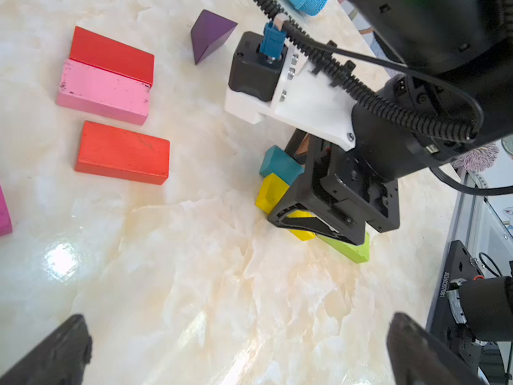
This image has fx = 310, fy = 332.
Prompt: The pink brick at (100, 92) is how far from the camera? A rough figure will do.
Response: 22 cm

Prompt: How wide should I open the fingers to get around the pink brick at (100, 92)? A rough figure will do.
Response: 3 cm

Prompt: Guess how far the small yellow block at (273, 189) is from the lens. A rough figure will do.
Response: 27 cm

